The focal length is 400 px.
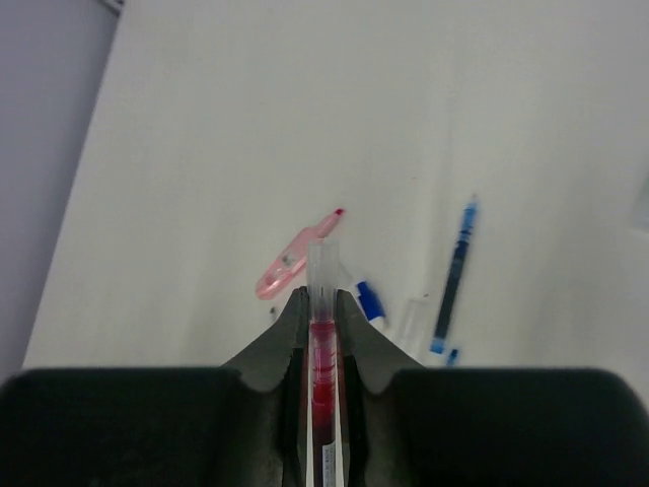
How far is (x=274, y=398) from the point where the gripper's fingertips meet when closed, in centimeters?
10.3

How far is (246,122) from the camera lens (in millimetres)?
464

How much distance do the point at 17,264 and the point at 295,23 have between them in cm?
56.9

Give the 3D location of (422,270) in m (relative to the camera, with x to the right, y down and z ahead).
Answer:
(0.074, 0.018, 0.313)

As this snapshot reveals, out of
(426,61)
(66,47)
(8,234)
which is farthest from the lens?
(66,47)

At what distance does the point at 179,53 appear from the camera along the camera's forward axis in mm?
576

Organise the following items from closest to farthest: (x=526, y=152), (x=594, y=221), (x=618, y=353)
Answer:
(x=618, y=353)
(x=594, y=221)
(x=526, y=152)

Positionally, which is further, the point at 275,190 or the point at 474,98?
the point at 275,190

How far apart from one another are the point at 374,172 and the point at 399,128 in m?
0.045

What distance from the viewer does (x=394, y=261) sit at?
327mm

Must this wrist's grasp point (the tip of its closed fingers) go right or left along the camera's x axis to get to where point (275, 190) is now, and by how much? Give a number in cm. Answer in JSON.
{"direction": "left", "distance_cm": 5.4}

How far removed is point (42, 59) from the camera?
2.094ft

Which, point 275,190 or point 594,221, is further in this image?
point 275,190

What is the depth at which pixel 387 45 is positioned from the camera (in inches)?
14.96

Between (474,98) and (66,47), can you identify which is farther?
(66,47)

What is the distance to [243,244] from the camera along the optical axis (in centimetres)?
42.2

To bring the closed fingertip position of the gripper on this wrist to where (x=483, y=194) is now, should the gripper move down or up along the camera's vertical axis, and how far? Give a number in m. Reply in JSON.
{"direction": "up", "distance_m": 0.060}

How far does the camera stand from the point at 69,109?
26.63 inches

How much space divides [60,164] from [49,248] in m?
0.143

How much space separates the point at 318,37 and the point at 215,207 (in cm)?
22.2

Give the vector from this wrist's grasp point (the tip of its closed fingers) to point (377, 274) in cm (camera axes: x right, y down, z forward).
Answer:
(4.3, 0.3, 18.3)

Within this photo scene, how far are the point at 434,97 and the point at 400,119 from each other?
0.034m

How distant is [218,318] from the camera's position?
416mm

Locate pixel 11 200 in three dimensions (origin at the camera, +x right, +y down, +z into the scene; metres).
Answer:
(-0.499, -0.075, 0.618)

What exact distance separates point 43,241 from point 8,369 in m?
0.211

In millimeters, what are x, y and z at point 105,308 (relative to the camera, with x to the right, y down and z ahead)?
(-300, 82, 531)

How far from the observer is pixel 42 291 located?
0.661m
